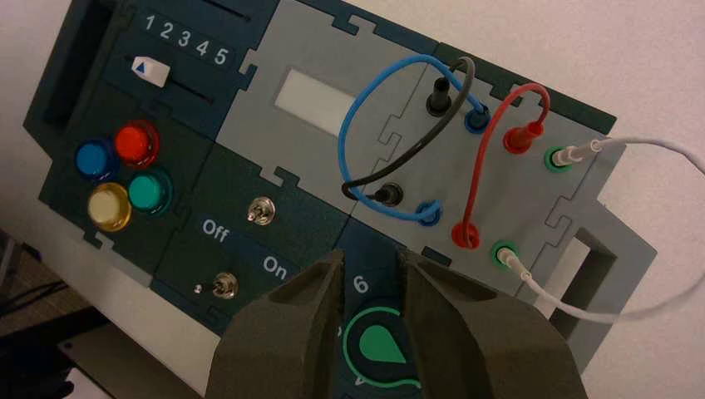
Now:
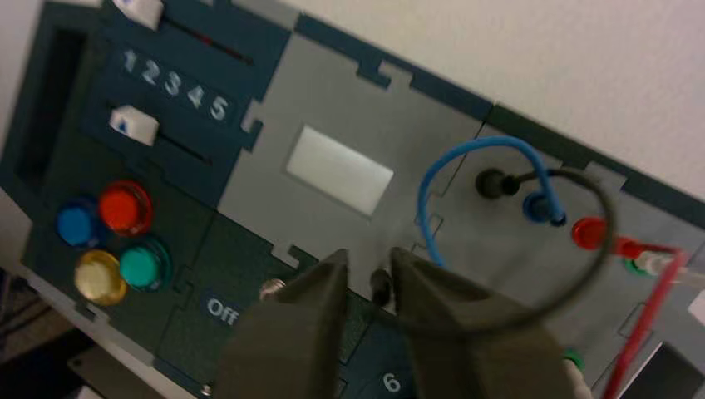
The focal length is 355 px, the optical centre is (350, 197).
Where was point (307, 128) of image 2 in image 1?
[293, 69]
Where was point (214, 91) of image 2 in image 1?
[219, 43]
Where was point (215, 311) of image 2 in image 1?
[209, 230]
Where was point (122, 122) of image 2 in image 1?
[141, 64]
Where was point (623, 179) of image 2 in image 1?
[539, 96]
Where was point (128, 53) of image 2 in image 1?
[149, 16]
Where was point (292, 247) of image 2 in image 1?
[277, 168]
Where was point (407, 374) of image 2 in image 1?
[376, 276]
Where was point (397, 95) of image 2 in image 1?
[363, 40]
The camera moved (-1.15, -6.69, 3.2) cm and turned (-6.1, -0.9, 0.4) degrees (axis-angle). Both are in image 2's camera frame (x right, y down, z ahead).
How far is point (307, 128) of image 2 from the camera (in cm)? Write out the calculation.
In image 1: (293, 69)
Lens distortion: small
Corrected for the turn = (293, 69) rotated by (6.1, 0.9, -0.4) degrees = (295, 25)
Parallax in y = 25 - 128 = -103 px
Pixels from centre = 25 - 197 = -172 px
Depth = (focal length · move down - pixels from centre · move ahead) / parallax = (355 · (-6.69) - (-172) · 3.2) / (-103) = (-2374.95 - (-550.4)) / (-103) = -1824.55 / (-103) = 17.7 cm
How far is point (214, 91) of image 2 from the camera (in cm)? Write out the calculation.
In image 1: (219, 43)
Lens distortion: small
Corrected for the turn = (219, 43) rotated by (6.1, 0.9, -0.4) degrees = (217, -2)
Parallax in y = -2 - 91 = -93 px
Pixels from centre = -2 - 197 = -199 px
Depth = (focal length · move down - pixels from centre · move ahead) / parallax = (355 · (-6.69) - (-199) · 3.2) / (-93) = (-2374.95 - (-636.8)) / (-93) = -1738.15 / (-93) = 18.7 cm
